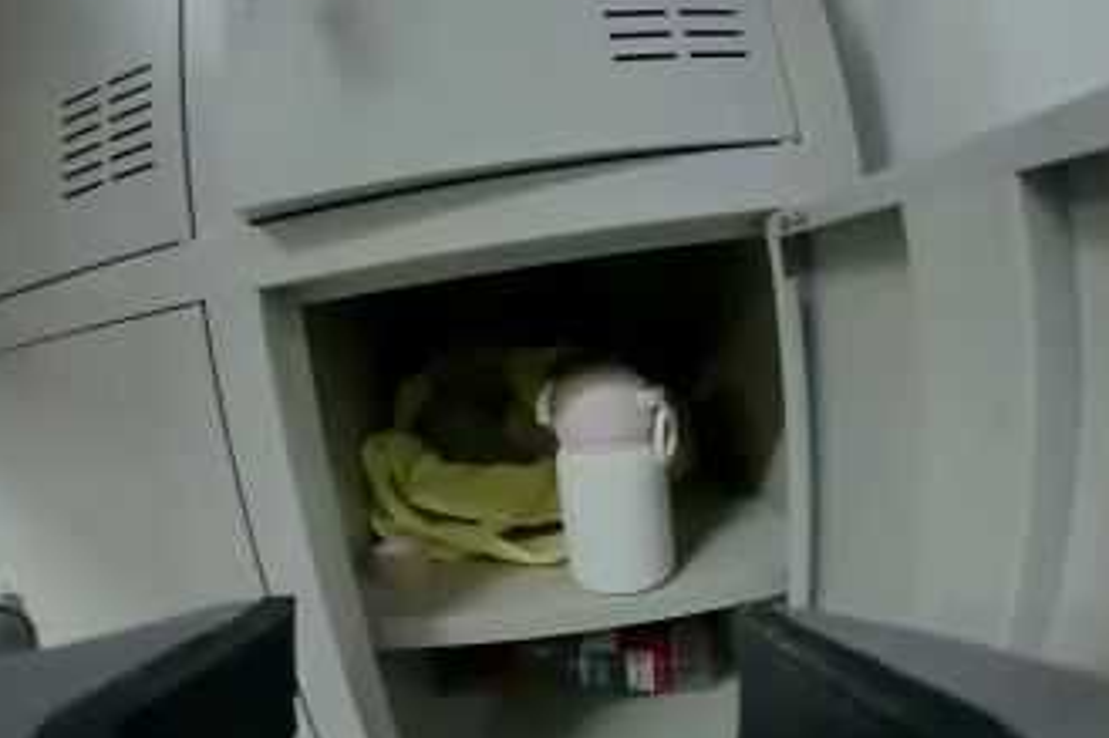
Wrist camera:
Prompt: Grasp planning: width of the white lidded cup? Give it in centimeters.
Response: ~7.1 cm.

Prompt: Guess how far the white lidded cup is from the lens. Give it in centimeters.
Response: ~28.9 cm.

